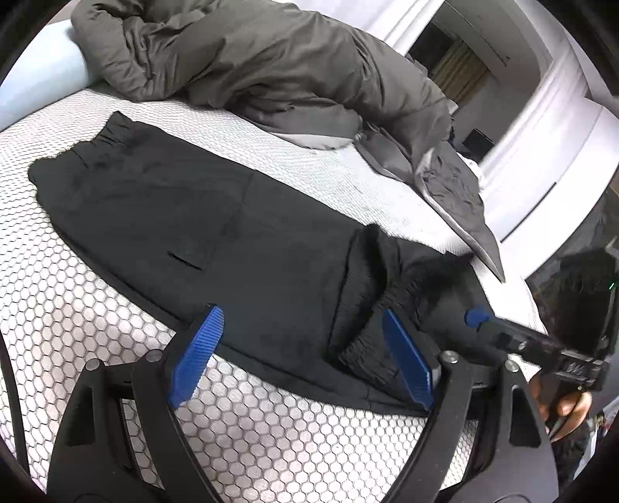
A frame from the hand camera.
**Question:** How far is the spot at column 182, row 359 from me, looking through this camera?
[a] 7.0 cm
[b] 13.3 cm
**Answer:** a

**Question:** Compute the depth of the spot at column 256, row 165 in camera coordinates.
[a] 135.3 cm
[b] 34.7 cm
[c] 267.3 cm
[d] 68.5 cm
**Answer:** b

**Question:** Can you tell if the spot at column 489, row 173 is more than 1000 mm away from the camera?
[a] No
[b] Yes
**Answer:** b

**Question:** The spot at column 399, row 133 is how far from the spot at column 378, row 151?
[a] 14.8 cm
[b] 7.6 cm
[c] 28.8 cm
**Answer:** a

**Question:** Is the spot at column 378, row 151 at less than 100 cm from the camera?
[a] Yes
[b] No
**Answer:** a

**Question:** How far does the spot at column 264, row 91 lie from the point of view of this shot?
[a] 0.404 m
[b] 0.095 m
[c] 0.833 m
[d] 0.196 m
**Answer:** a

